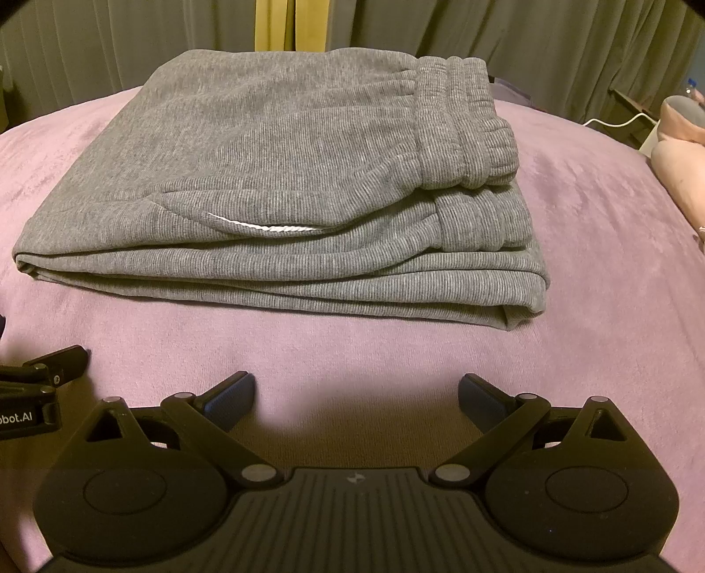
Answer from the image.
**Question:** Distance to pixel (391, 27) exceeds distance to pixel (416, 122) by how much?
**Answer:** Around 66.9 cm deeper.

**Question:** Looking at this photo, what's the depth of pixel (370, 152)?
**Answer:** 16.8 cm or so.

**Question:** Tell me the distance from the camera to pixel (130, 298).
**Answer:** 17.2 cm or so.

**Question:** Checking: how far is pixel (337, 272) from my camera right now?
**Answer:** Its depth is about 15.5 cm.

